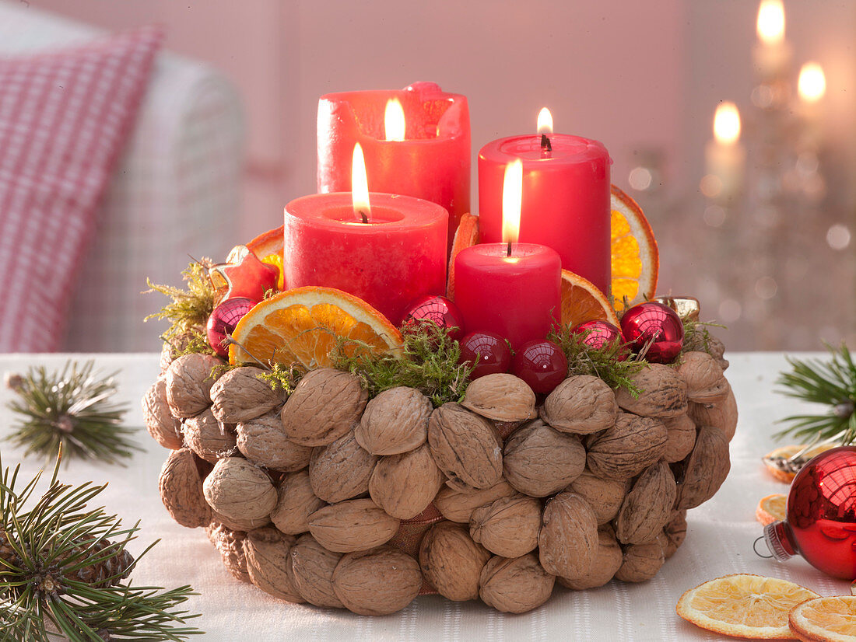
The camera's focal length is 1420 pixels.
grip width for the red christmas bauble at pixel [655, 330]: 29 millimeters
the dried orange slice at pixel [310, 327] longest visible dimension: 68 millimeters
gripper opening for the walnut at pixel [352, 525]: 37 millimeters
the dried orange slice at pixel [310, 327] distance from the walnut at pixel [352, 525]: 86 millimeters
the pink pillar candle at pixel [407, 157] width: 74 millimeters
